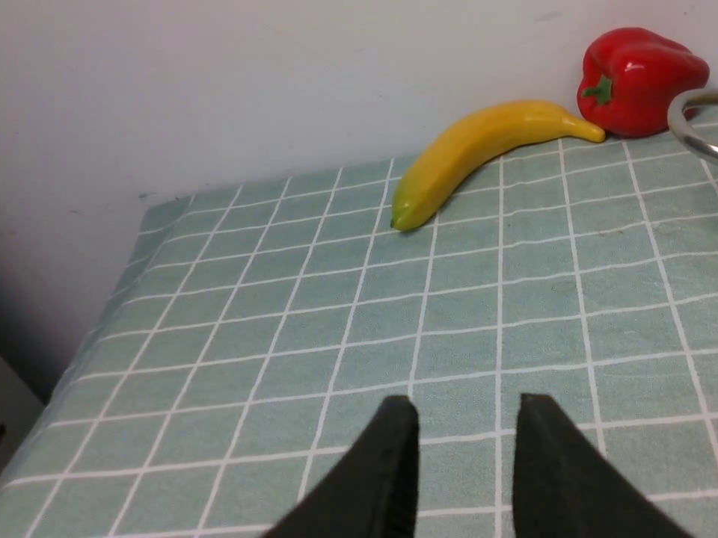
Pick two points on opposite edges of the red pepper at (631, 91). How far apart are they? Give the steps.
Physical size ≈ 7.8 cm
Endpoints: (608, 132), (663, 36)
Size in the image = sqrt((663 - 608)^2 + (132 - 36)^2) = 111 px
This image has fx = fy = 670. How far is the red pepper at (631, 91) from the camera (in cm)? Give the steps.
Distance = focal length * physical size / size in the image = 670 * 7.8 / 111 = 47.1 cm
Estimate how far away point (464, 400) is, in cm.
34.4
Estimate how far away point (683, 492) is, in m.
0.277
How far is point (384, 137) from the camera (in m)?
0.585
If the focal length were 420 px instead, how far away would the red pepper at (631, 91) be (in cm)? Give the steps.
Distance = focal length * physical size / size in the image = 420 * 7.8 / 111 = 29.5 cm
